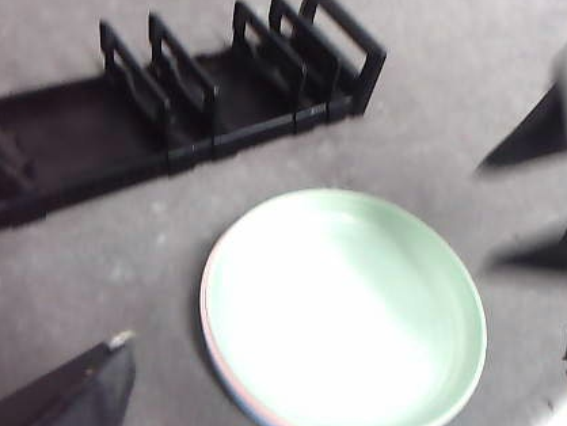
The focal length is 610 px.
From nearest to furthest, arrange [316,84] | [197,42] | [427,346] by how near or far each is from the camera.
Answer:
[427,346]
[316,84]
[197,42]

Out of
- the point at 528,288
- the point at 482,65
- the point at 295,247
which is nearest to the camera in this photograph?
the point at 295,247

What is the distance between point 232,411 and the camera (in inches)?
16.29

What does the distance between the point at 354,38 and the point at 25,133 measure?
0.305 meters

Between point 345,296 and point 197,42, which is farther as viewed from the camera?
point 197,42

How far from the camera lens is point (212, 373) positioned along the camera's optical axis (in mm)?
428

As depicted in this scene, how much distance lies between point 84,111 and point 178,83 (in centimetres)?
8.3

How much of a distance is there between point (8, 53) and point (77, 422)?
546mm

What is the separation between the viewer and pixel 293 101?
0.584m

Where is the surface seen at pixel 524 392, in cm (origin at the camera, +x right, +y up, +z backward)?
(18.6, -14.0, -46.5)

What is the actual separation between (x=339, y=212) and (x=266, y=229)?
0.071 m

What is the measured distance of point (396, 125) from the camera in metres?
0.636

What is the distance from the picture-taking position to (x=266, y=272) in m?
0.477

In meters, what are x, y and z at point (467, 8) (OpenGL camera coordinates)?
(0.253, 0.283, -0.826)

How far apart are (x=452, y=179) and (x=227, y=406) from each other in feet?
1.051

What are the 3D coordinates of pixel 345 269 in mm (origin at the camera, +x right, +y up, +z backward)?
(50, -46, -501)

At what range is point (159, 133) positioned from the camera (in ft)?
1.713

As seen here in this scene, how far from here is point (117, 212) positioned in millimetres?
495

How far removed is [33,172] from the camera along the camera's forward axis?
494 millimetres

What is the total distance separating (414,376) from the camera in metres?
0.444

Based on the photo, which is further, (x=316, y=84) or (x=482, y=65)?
(x=482, y=65)

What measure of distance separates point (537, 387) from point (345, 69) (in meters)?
0.339
